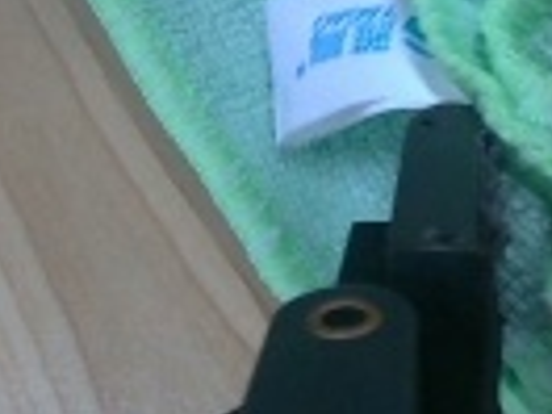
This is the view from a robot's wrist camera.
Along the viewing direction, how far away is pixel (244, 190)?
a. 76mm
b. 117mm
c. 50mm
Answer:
b.
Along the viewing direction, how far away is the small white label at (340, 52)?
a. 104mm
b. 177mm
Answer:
a.
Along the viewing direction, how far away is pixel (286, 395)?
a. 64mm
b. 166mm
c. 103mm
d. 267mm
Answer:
a.
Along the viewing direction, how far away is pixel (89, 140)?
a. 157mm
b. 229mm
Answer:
a.
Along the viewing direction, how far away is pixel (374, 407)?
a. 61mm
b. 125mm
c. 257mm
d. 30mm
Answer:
a.
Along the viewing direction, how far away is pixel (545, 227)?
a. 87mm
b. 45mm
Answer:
a.
